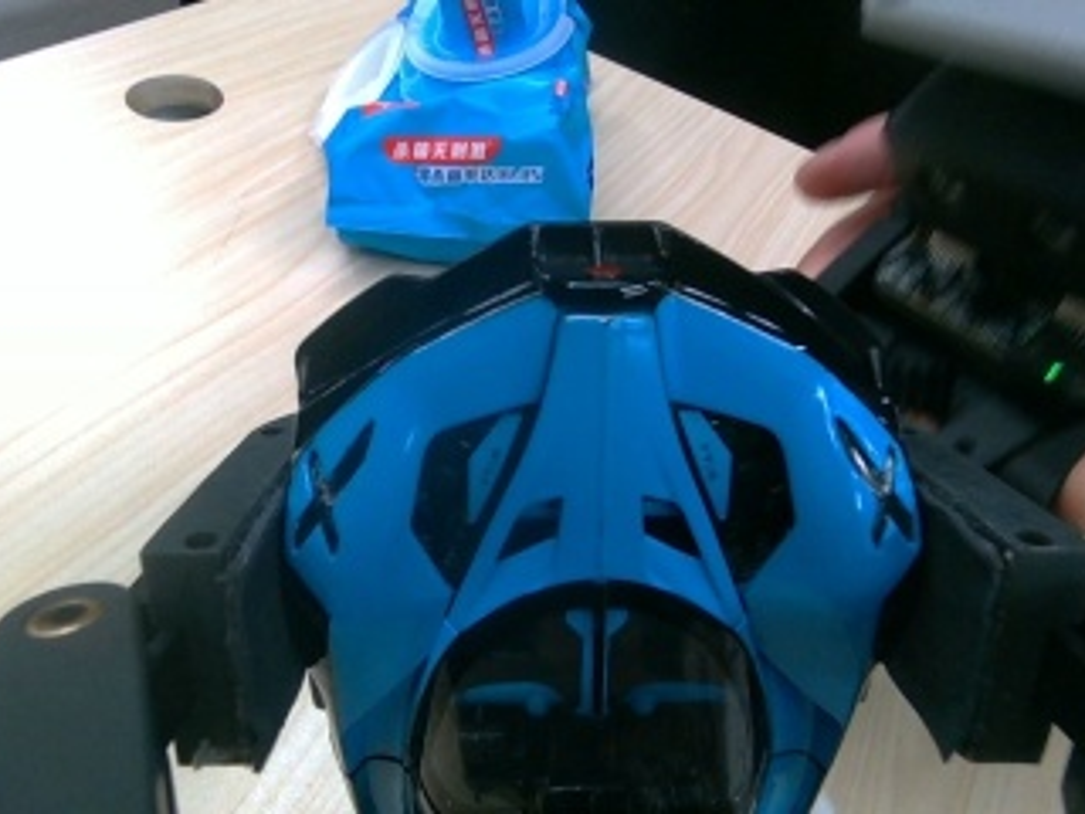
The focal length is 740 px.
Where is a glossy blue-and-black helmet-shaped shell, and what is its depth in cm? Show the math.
Location: (601, 507)
Edge pixels: (283, 517), (917, 517)
Apparent size = 917 − 283 = 634 px
Real size ≈ 6.2 cm
Depth = focal length × real size / apparent size = 740 × 6.2 / 634 = 7.2 cm
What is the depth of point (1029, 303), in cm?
12.8
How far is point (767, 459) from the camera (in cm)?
6.8
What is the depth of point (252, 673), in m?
0.071
